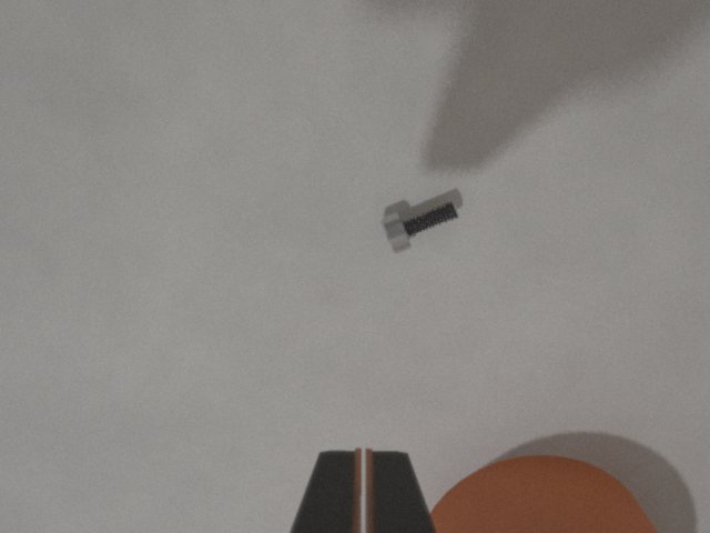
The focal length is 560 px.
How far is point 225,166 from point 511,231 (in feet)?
0.38

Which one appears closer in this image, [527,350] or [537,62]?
[537,62]

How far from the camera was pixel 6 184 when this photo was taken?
0.22m

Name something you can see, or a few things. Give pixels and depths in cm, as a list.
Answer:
- bolt (415, 224): 21.2 cm

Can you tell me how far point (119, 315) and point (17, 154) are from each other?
0.243 feet

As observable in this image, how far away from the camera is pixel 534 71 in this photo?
0.675ft

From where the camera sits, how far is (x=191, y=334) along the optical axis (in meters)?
0.24

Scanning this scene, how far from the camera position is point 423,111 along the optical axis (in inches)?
8.28

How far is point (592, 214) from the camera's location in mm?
220

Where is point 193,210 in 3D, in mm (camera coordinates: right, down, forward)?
(-64, -22, 222)

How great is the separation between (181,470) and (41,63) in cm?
18.0

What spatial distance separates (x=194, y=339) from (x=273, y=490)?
0.08m

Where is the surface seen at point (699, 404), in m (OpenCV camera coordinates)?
(0.150, 0.060, 0.243)

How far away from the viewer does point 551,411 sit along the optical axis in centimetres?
24.5

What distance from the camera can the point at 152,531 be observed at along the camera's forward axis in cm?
26.5

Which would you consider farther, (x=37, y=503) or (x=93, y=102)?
(x=37, y=503)

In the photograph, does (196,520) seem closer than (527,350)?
No

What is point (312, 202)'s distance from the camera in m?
0.22
